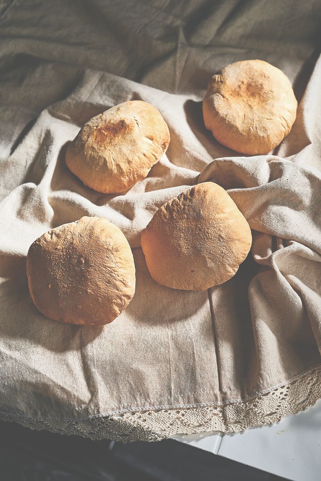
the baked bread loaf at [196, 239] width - 13.0 centimetres
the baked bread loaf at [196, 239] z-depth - 76.6 centimetres
